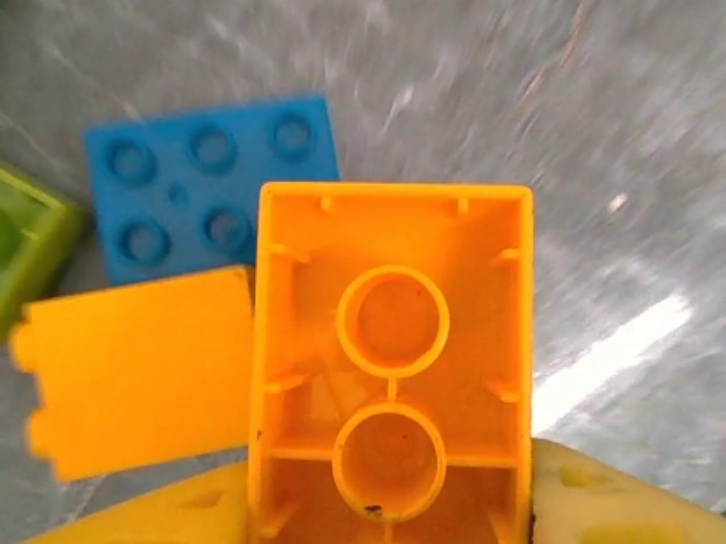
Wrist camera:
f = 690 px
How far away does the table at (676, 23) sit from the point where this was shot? about 16.2 centimeters
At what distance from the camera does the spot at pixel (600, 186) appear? about 16.1 centimeters
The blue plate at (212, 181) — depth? about 13.5 centimeters
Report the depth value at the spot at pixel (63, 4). about 15.1 centimeters
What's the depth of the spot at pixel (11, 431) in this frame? about 15.2 centimeters
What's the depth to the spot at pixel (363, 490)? about 7.7 centimeters
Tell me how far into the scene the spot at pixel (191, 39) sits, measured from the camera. about 15.3 centimeters
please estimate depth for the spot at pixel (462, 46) about 15.8 centimeters
